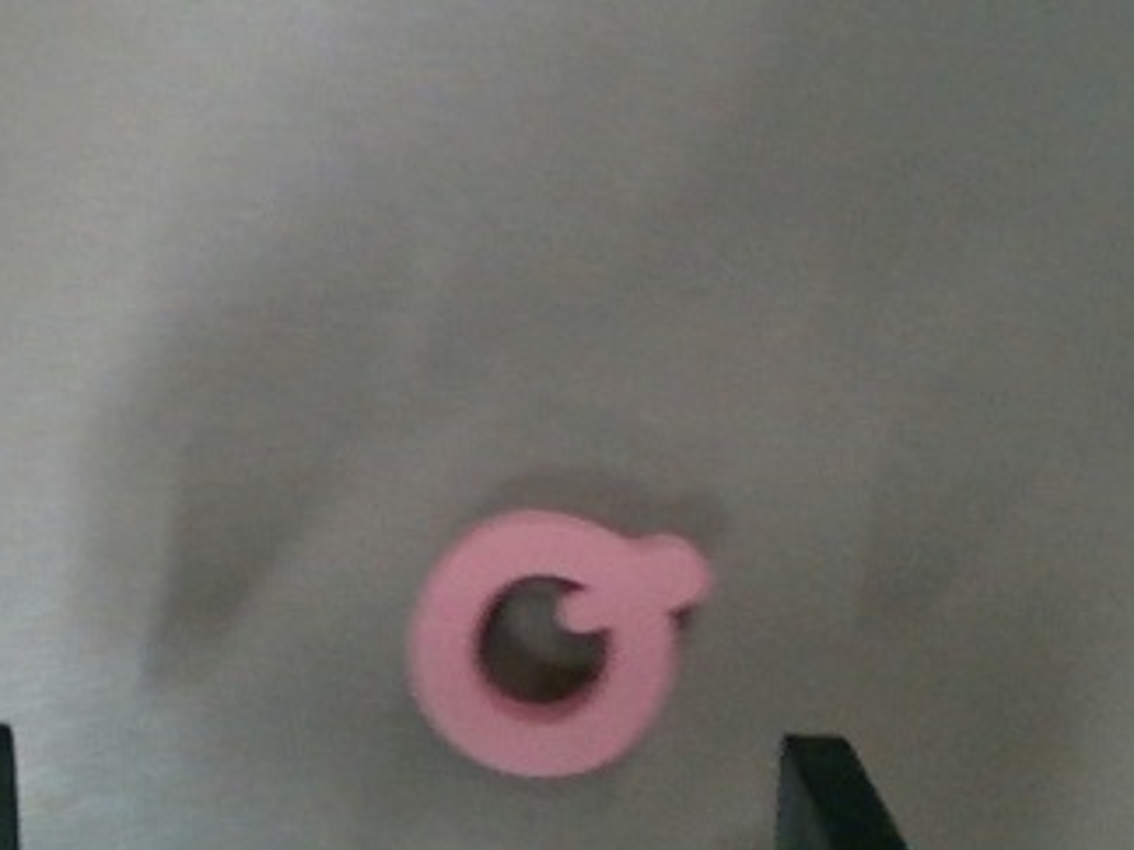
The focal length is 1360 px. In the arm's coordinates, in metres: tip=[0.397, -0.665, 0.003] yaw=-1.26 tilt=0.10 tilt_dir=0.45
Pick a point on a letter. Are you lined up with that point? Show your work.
Letter: pixel (551, 652)
Where the gripper would land: (406, 771)
Gap right in the image ≈ 0.019 m
Gap up in the image ≈ 0.016 m
Image right, in the arm's axes = (cos(yaw), sin(yaw)) = (cos(-1.26), sin(-1.26)) = (0.306, -0.952)
Image up, in the arm's axes = (-sin(yaw), cos(yaw)) = (0.952, 0.306)
Move = gap right * image right + gap up * image up = 0.019 * (0.306, -0.952) + 0.016 * (0.952, 0.306) = (0.021, -0.013) m
Goal = tip + move = (0.397, -0.665) + (0.021, -0.013) = (0.418, -0.678) m
Distance to move = sqrt(0.021^2 + (-0.013)^2) = 0.025 m
Lined up (within 0.02 m)? 0.025 >= 0.02, so no
